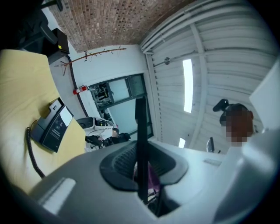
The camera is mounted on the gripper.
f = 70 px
Ranking the spot at pixel column 162, row 50 and the spot at pixel column 170, row 112 by depth, the farther comes out as the spot at pixel column 170, row 112.
Measured from the camera, the spot at pixel column 163, row 73 is 1.99 m away.
Of the spot at pixel column 180, row 71 and the spot at pixel column 150, row 107, the one sitting further away is the spot at pixel column 150, row 107.
